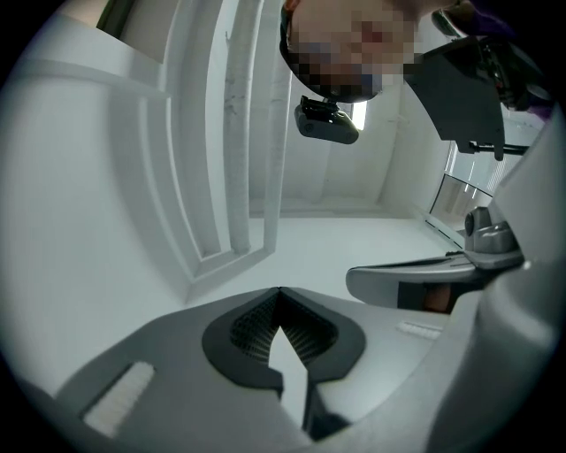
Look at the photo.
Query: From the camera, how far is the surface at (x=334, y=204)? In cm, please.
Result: 220.7 cm or so.
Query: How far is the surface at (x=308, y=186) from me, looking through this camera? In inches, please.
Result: Looks like 83.5 in.
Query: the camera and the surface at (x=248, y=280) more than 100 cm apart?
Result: Nope
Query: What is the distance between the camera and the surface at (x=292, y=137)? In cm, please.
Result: It's roughly 167.4 cm from the lens.
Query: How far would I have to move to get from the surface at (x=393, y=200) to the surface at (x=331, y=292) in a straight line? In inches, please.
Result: It's about 110.1 in.
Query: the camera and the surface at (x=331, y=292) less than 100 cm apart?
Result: Yep
